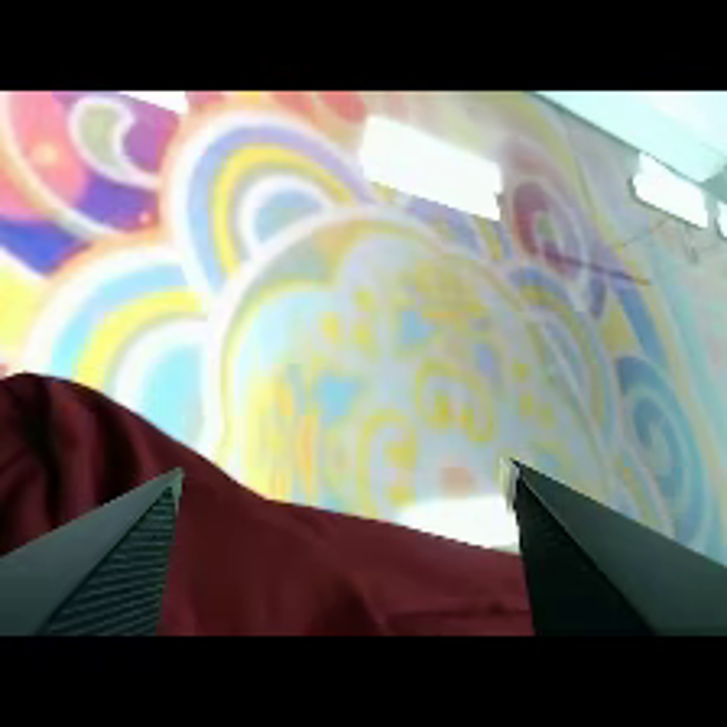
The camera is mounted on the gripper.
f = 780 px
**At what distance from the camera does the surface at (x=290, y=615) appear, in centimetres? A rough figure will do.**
37 cm.

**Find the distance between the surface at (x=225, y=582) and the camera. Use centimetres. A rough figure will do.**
35 cm.

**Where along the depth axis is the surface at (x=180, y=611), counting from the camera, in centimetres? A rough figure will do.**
33 cm.

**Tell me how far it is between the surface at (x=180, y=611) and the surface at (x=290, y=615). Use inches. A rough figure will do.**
2 in.

